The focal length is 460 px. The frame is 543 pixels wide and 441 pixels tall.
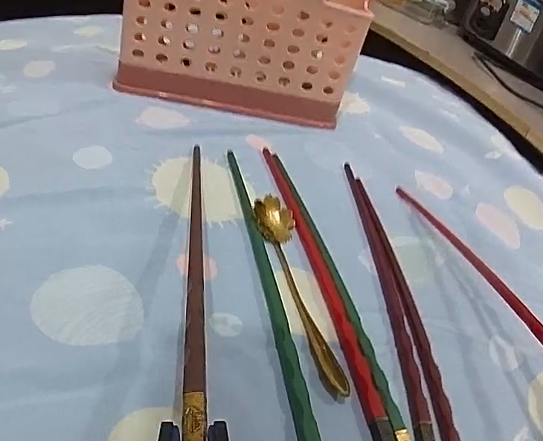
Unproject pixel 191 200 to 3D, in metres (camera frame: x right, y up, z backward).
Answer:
(-0.044, 0.011, -0.250)

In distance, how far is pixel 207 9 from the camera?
0.308 meters

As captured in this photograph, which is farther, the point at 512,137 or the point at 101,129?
the point at 512,137

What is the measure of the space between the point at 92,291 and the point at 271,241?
0.100 metres

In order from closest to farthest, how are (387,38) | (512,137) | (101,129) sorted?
(101,129) → (512,137) → (387,38)

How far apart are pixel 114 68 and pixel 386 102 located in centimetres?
27.8

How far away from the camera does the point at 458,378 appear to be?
211 millimetres

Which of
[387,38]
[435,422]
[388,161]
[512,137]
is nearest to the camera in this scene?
[435,422]

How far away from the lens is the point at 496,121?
58.9 cm

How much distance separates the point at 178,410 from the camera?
6.18 inches

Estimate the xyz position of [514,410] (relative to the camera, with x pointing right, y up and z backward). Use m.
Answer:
(0.134, -0.091, -0.205)

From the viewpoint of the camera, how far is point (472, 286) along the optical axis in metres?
0.273

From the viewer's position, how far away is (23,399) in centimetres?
14.0

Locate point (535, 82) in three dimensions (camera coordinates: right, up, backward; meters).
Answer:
(0.564, 0.317, -0.828)

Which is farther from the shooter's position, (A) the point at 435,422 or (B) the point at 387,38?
(B) the point at 387,38

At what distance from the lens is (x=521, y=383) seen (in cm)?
22.2

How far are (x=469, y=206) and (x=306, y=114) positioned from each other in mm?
151

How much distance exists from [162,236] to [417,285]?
0.145m

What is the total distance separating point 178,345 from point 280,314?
0.165 ft

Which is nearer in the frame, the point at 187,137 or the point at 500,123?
the point at 187,137

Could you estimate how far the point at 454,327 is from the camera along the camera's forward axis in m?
0.239

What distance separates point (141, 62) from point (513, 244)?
322mm

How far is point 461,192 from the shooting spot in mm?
367
